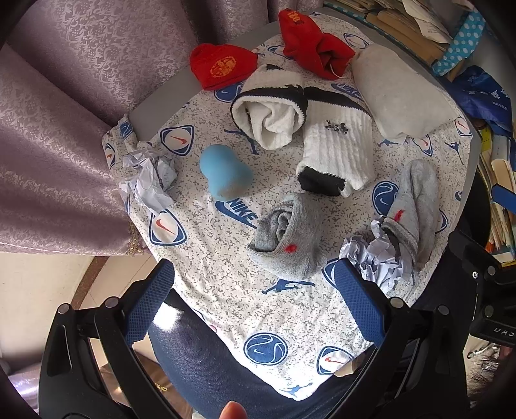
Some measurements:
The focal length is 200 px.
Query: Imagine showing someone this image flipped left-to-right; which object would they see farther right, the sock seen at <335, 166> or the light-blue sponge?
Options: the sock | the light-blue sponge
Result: the light-blue sponge
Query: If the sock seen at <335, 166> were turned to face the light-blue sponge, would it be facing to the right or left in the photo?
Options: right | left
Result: left
